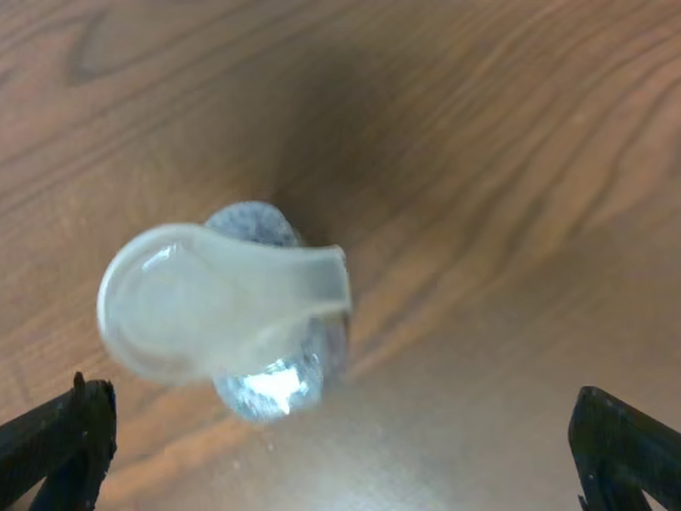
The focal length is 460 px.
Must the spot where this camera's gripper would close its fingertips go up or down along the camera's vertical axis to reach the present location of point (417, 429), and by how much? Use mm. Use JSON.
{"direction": "down", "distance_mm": 58}

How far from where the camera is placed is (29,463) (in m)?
0.07

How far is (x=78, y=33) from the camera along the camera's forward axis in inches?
11.87

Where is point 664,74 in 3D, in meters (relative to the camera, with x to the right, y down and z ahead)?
(0.185, -0.103, 0.259)

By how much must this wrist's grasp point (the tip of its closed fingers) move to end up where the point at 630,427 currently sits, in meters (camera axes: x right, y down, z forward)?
(0.049, -0.005, -0.018)

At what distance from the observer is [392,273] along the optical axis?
0.26 meters

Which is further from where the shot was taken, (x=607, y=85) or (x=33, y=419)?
(x=607, y=85)

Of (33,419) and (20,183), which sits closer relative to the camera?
(33,419)

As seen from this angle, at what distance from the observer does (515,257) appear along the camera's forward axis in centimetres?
25.2

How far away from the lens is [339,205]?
0.27 meters

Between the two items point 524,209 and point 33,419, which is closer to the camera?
point 33,419

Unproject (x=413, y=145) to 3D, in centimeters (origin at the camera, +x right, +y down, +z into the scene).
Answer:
(4.3, -6.4, 26.8)

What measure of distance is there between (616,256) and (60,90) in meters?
0.35

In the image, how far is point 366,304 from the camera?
0.26 meters

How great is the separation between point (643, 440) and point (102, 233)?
28.6 cm

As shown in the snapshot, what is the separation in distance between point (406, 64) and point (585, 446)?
0.786 feet

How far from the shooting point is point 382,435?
0.25 meters

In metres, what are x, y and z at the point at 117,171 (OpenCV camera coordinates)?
(-0.138, -0.052, 0.284)

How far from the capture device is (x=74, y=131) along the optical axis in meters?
0.29

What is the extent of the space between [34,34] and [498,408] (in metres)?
0.37

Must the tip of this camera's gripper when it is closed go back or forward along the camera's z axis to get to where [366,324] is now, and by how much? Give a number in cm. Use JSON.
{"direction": "forward", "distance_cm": 16.0}

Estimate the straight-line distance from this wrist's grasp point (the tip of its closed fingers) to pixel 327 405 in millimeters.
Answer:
163

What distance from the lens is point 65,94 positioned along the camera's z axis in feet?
0.97

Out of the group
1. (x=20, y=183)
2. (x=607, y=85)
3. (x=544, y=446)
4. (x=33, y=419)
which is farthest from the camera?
(x=20, y=183)

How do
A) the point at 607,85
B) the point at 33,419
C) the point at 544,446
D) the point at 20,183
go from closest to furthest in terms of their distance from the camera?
the point at 33,419, the point at 544,446, the point at 607,85, the point at 20,183

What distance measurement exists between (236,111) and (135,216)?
0.290 ft

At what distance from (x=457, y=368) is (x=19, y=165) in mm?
296
